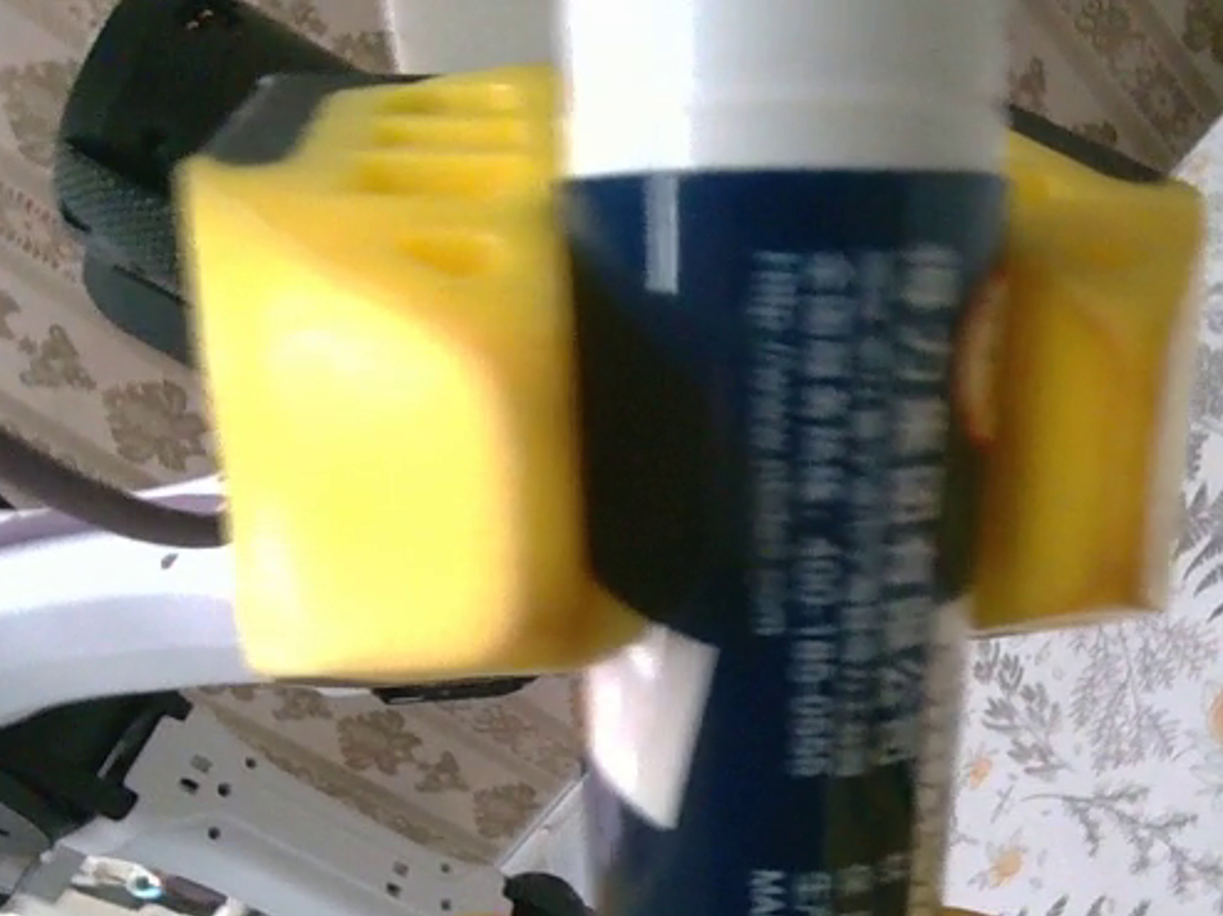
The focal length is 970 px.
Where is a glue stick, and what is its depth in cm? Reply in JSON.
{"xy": [782, 155], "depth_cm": 4.3}
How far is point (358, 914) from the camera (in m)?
0.451
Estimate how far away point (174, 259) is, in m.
0.175
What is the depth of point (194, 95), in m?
0.169
